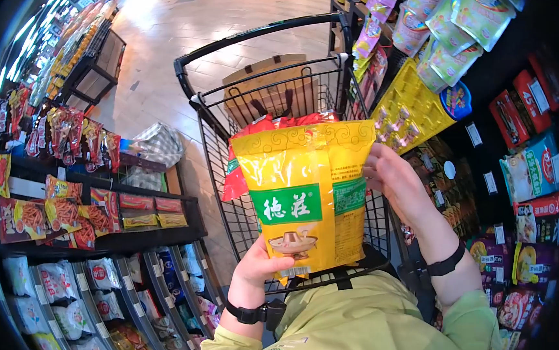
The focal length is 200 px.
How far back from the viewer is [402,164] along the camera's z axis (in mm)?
219

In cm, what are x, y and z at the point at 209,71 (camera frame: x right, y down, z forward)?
(-81.4, -120.4, 199.2)

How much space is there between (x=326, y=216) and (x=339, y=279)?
0.279 m

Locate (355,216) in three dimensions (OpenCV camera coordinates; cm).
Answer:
(10.3, 5.7, 25.3)

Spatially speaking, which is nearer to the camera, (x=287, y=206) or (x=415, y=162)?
(x=287, y=206)

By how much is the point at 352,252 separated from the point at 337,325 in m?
0.130

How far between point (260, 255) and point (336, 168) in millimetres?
178

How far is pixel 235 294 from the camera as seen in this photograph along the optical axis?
12.36 inches

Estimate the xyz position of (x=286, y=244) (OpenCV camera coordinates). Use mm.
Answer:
(10, 97, 265)

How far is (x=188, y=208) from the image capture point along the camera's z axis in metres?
1.400

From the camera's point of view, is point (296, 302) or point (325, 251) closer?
point (325, 251)

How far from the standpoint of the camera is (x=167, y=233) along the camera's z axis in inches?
44.17

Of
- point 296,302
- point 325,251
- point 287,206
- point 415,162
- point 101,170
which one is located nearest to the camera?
point 287,206

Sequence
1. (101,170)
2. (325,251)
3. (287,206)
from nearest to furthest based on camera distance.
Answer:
(287,206), (325,251), (101,170)

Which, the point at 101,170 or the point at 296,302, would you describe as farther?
the point at 101,170

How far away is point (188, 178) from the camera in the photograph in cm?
155.4

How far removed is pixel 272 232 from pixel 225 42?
46.1cm

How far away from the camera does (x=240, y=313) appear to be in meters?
0.295

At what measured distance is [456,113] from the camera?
358 millimetres

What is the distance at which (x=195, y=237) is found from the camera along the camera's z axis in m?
1.321

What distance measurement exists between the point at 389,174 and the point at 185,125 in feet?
6.055

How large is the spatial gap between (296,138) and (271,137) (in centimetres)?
3.0

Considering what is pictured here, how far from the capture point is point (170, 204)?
3.616 ft
